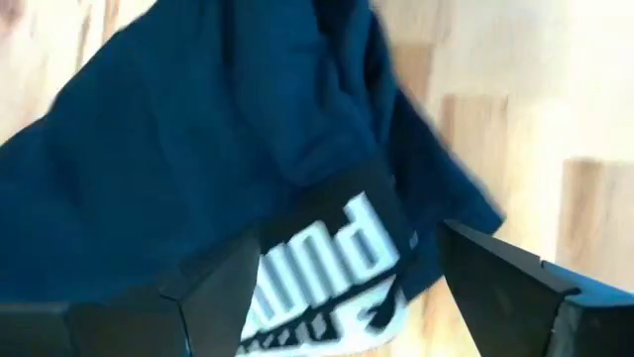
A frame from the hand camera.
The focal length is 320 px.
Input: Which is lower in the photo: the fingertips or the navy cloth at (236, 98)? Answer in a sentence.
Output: In the photo, the fingertips appear lower than the navy cloth at (236, 98).
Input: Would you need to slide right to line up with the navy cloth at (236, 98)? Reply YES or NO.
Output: NO
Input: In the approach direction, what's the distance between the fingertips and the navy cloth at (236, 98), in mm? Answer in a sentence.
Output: Looking down the gripper's axis, the fingertips are behind the navy cloth at (236, 98) by 50 mm.
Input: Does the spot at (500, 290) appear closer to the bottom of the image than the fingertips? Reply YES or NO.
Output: YES.
